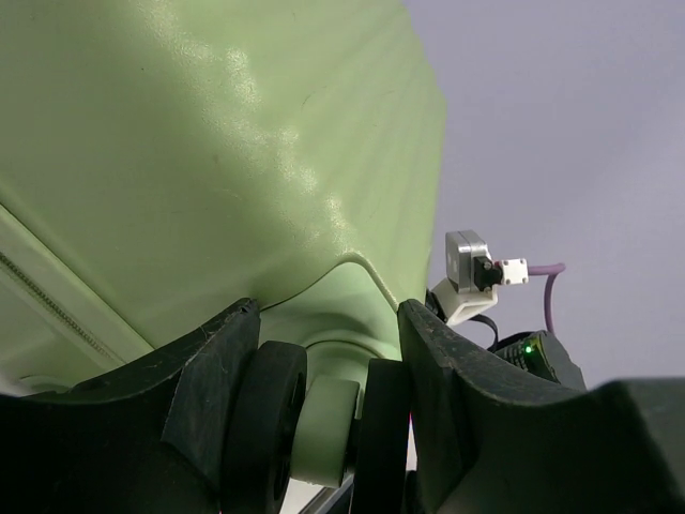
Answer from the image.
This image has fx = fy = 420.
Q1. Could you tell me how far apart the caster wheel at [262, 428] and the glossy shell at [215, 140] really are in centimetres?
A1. 8.4 centimeters

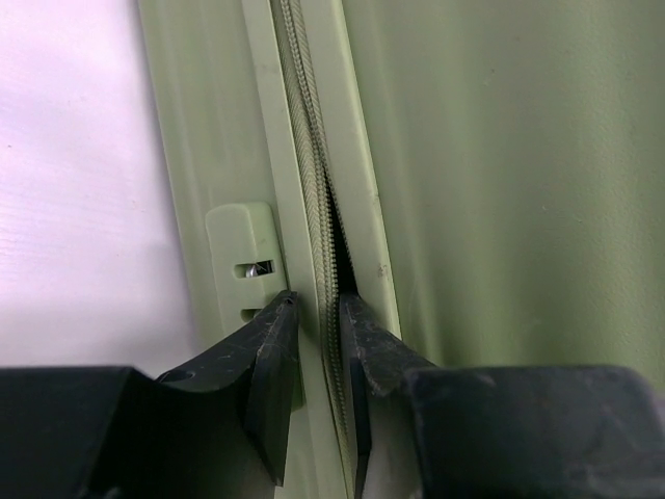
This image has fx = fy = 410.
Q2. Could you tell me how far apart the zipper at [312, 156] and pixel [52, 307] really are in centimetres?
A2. 13.1 centimeters

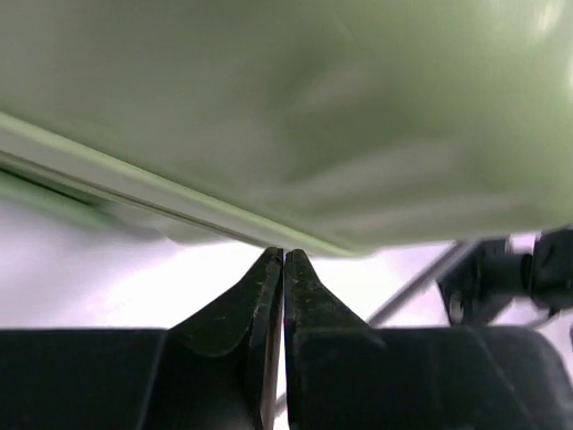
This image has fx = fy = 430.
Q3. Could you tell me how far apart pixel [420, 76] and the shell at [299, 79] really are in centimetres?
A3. 2.4 centimeters

